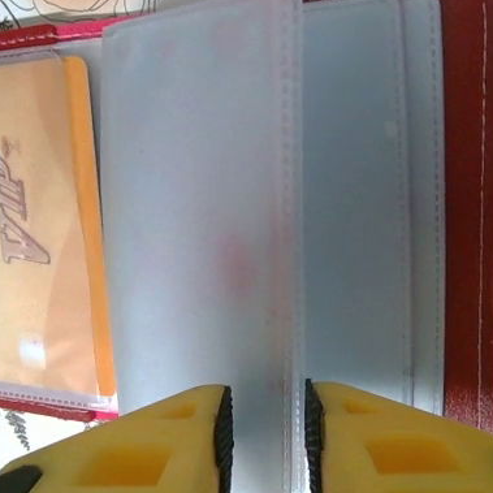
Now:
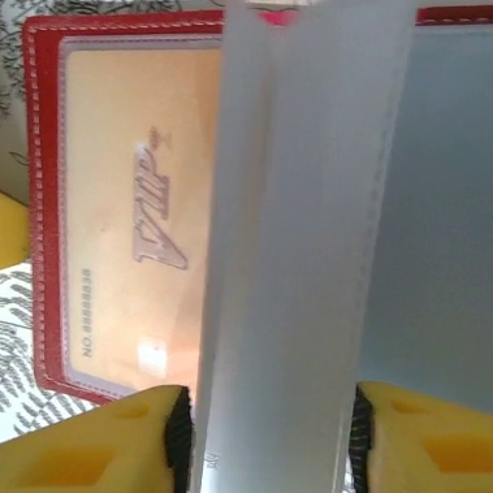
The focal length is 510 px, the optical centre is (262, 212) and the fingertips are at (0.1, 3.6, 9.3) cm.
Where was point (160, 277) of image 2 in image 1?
[28, 275]
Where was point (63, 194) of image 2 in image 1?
out of view
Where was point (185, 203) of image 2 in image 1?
[39, 202]
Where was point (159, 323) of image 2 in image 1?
[33, 318]
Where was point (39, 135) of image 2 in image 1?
out of view
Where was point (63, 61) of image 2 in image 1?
out of view
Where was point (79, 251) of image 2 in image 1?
out of view
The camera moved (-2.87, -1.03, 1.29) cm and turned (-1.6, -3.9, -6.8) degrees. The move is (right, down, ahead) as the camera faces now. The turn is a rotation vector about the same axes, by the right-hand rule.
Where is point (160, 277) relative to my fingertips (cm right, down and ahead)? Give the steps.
Same point in image 1: (28, 275)
Lens distortion: small
With the camera's turn undone = (28, 275) rotated by (1.6, 3.9, 6.8) degrees = (64, 234)
Disparity in x = 64 − 160 = -96 px
Pixels from centre = 64 − 262 = -198 px
Depth = (focal length × move right − pixels from centre × move ahead) ÷ disparity = (510 × (-2.87) − (-198) × 1.29) ÷ (-96) = (-1463.7 − (-255.42)) ÷ (-96) = -1208.28 ÷ (-96) = 12.6 cm
Right of the camera = (x − centre x) × depth ÷ focal length = (160 − 262) × 12.6 ÷ 510 = -2.5 cm
Down from the camera = (y − centre y) × depth ÷ focal length = (277 − 212) × 12.6 ÷ 510 = 1.6 cm
Offset = (right, down, depth) − fingertips = (-2.5, 1.6, 12.6) − (0.1, 3.6, 9.3) = (-2.6, -2.0, 3.3) cm
Between the fingers? no
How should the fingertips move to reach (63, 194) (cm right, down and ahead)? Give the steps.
Same point in image 1: out of view, so can't triangulate
Depth by eye ≈ 13.4 cm
Right of the camera = (x − centre x) × depth ÷ focal length = (63 − 262) × 13.4 ÷ 510 = -5.2 cm
Down from the camera = (y − centre y) × depth ÷ focal length = (194 − 212) × 13.4 ÷ 510 = -0.5 cm
Offset = (right, down, depth) − fingertips = (-5.2, -0.5, 13.4) − (0.1, 3.6, 9.3) = (-5.3, -4.1, 4.1) cm
Between the fingers? no
